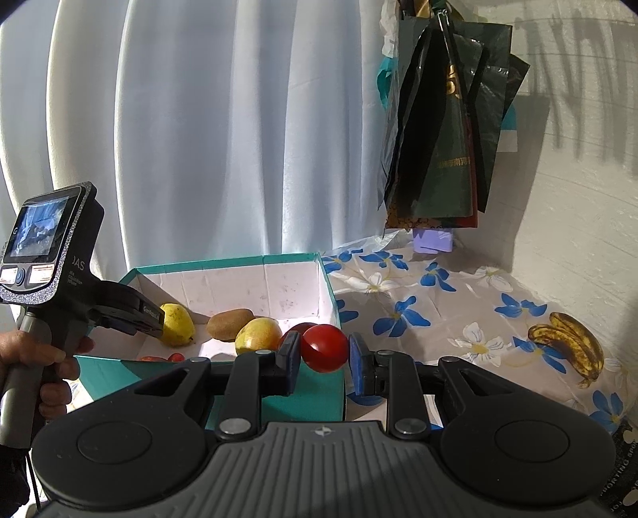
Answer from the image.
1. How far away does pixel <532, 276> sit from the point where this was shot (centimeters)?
48.9
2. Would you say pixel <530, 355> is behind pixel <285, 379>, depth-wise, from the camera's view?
Yes
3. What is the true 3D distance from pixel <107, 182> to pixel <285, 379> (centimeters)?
56.5
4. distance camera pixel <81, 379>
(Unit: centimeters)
22.1
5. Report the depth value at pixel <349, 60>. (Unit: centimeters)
49.8
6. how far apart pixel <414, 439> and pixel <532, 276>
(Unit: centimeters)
59.3
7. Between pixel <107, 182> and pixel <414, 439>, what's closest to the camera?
pixel <414, 439>
